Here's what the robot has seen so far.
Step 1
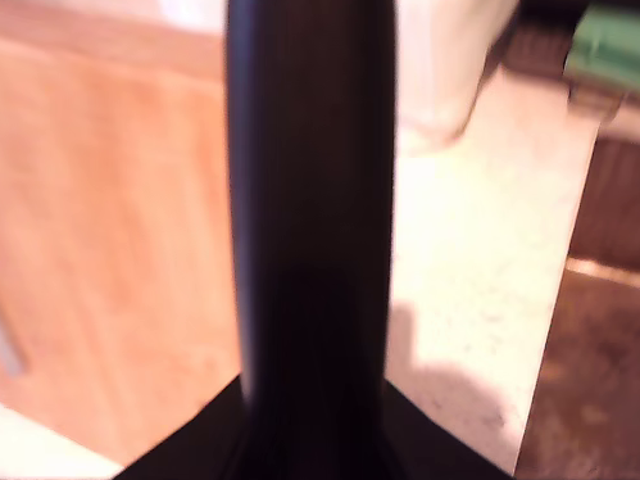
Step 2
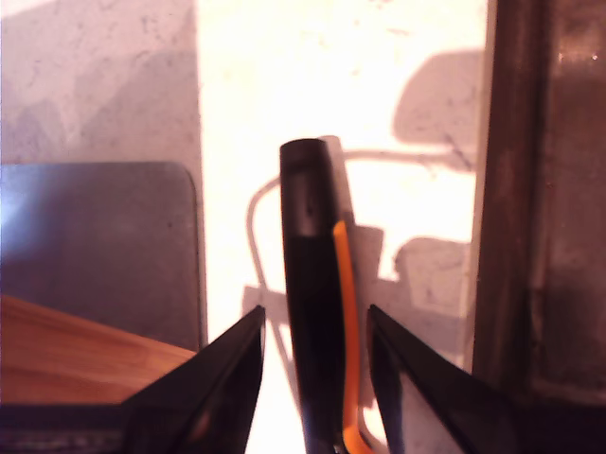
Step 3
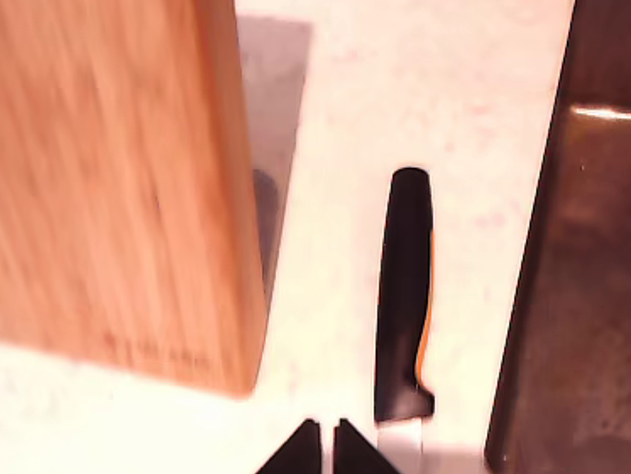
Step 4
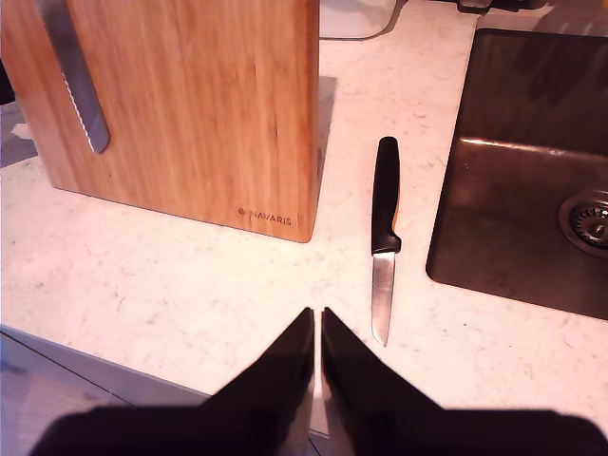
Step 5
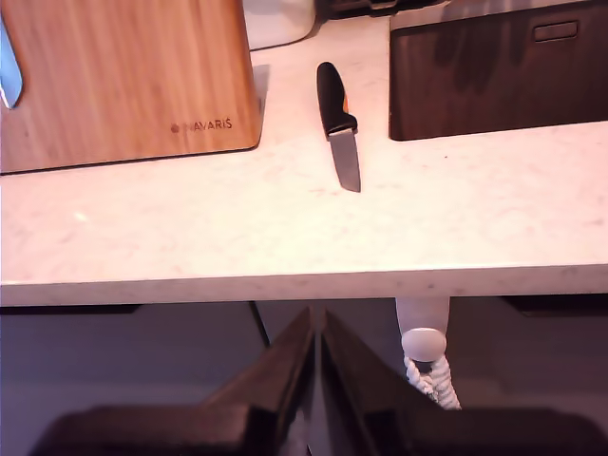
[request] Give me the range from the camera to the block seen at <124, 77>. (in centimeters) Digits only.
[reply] 32.1
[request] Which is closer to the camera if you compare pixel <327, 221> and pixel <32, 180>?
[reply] pixel <327, 221>
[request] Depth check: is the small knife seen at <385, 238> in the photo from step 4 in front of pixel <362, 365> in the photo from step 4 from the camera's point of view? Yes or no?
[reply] no
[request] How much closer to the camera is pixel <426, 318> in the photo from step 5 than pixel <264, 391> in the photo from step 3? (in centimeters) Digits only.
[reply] 12.4
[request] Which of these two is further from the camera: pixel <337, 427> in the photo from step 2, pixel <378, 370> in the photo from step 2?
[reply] pixel <337, 427> in the photo from step 2
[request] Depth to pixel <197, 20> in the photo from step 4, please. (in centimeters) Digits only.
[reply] 29.0
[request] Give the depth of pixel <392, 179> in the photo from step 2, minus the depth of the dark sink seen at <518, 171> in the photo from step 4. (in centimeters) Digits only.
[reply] -52.0
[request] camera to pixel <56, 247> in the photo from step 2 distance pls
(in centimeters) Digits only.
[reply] 25.0
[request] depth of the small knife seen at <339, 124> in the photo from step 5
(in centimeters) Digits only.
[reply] 30.9
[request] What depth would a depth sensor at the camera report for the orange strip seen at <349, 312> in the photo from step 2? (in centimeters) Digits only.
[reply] 14.2
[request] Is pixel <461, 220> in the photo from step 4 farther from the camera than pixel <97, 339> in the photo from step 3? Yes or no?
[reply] yes
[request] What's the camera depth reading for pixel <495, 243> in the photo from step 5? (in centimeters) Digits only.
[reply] 20.1
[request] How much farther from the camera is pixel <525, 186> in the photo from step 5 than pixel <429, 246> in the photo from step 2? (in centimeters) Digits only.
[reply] 8.6
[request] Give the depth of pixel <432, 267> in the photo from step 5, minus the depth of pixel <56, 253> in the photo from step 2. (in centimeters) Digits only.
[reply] -5.4
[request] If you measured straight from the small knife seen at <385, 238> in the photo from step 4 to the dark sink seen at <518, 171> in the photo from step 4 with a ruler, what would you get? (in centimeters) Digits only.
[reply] 41.9
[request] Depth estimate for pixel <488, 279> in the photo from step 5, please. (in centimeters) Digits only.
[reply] 19.2
